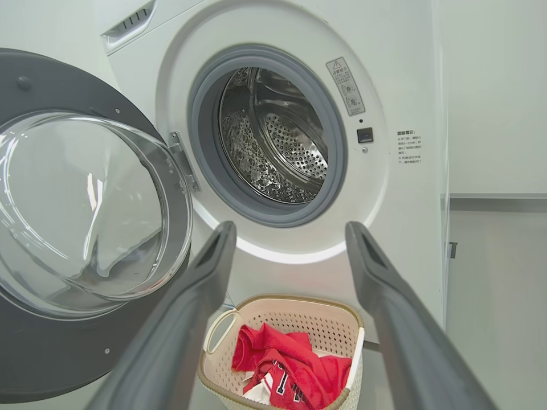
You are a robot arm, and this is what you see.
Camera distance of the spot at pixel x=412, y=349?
The spot at pixel x=412, y=349 has a depth from the camera of 6.1 centimeters.
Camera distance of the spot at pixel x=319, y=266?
The spot at pixel x=319, y=266 has a depth from the camera of 54.3 centimeters.
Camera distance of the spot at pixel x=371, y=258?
The spot at pixel x=371, y=258 has a depth from the camera of 9.4 centimeters.
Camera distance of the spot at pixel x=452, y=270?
The spot at pixel x=452, y=270 has a depth from the camera of 74.7 centimeters.
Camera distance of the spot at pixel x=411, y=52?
The spot at pixel x=411, y=52 has a depth from the camera of 33.5 centimeters.
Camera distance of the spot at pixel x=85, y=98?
The spot at pixel x=85, y=98 has a depth from the camera of 40.9 centimeters.
